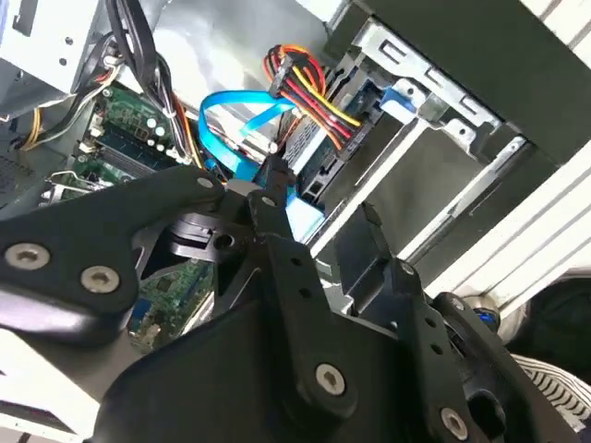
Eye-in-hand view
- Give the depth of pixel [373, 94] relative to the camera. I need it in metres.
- 0.191m.
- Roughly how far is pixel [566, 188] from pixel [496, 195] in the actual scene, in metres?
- 0.269m.
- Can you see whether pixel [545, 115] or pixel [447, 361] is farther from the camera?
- Pixel [545, 115].
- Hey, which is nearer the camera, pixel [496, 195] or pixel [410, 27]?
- Pixel [410, 27].
